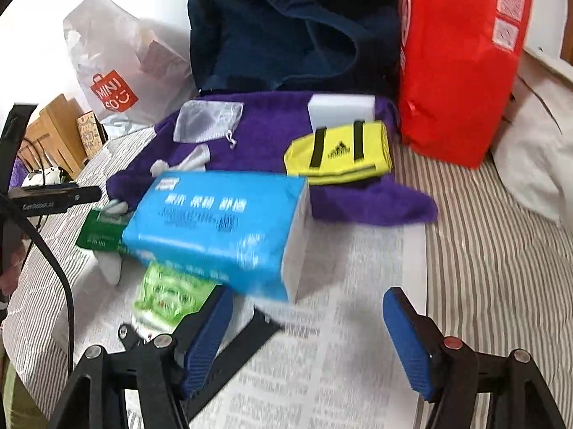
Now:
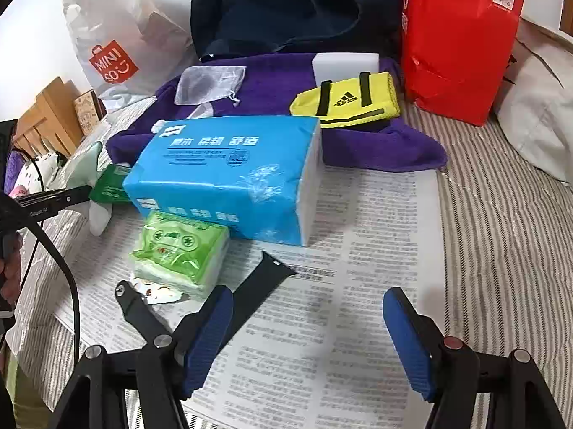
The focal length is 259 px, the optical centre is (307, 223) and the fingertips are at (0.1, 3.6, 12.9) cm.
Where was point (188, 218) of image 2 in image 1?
[184, 273]
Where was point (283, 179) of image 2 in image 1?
[268, 249]
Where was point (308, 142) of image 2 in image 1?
[294, 207]
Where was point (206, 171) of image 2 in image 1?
[198, 235]
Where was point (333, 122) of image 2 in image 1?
[325, 176]
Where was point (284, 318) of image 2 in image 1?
[272, 370]
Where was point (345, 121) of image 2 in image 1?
[337, 176]
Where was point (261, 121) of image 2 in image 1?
[250, 183]
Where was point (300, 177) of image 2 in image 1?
[285, 246]
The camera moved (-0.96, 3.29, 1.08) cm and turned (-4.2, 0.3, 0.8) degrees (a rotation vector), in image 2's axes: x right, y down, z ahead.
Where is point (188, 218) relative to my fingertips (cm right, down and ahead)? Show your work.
Match in image 1: (184, 273)
Lens distortion: too large to triangulate
Estimated depth ≈ 18.8 cm
Right of the camera ≈ -9.4 cm
Down from the camera ≈ -0.4 cm
From the fingertips = (right, down, depth) - fingertips = (-9.4, -0.4, 18.8) - (0.1, 3.6, 12.9) = (-9.5, -4.0, 5.9) cm
Between the fingers? no
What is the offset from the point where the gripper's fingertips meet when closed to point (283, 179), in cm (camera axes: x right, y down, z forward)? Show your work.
Match in image 1: (268, 249)
Lens distortion: small
Corrected for the turn = (268, 249) rotated by (4.2, -0.3, -0.8) degrees = (267, 230)
Parallax in y = 230 - 179 = 51 px
Pixels from centre = 230 - 223 = 7 px
Depth = (focal length · move down - pixels from centre · move ahead) / parallax = (259 · 3.29 - 7 · 1.08) / 51 = (852.11 - 7.56) / 51 = 844.55 / 51 = 16.6 cm
Right of the camera = (x - centre x) · depth / focal length = (283 - 307) · 16.6 / 259 = -1.5 cm
Down from the camera = (y - centre y) · depth / focal length = (179 - 223) · 16.6 / 259 = -2.8 cm
From the fingertips = (right, down, depth) - fingertips = (-1.5, -2.8, 16.6) - (0.1, 3.6, 12.9) = (-1.6, -6.4, 3.7) cm
Between the fingers? no
